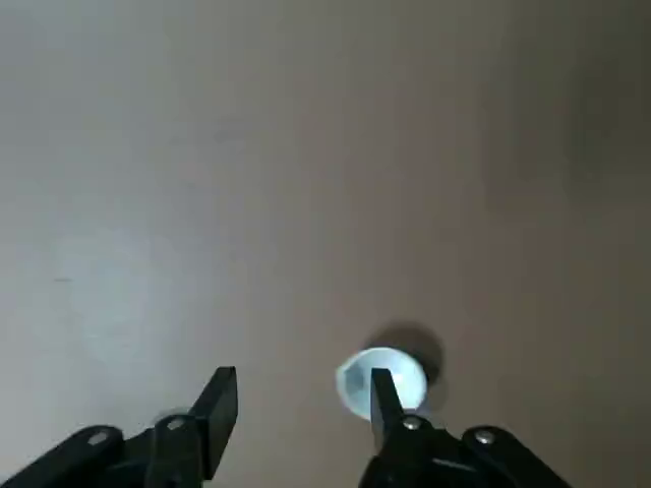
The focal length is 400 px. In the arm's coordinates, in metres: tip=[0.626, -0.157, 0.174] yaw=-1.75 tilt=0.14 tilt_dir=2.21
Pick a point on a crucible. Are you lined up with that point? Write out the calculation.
Crucible: at (409, 380)
Going straight down, the gripper lands at: (337, 268)
Gap right in the picture: about 0.060 m
Gap up in the picture: about -0.089 m
Picture right, in the arm's axes = (cos(yaw), sin(yaw)) = (cos(-1.75), sin(-1.75)) = (-0.178, -0.984)
Picture up, in the arm's axes = (-sin(yaw), cos(yaw)) = (0.984, -0.178)
Move = gap right * picture right + gap up * picture up = 0.060 * (-0.178, -0.984) + (-0.089) * (0.984, -0.178) = (-0.098, -0.043) m
Goal = tip + move = (0.626, -0.157) + (-0.098, -0.043) = (0.528, -0.200) m
Distance to move = sqrt((-0.098)^2 + (-0.043)^2) = 0.107 m
Lined up (within 0.02 m)? 0.107 >= 0.02, so no
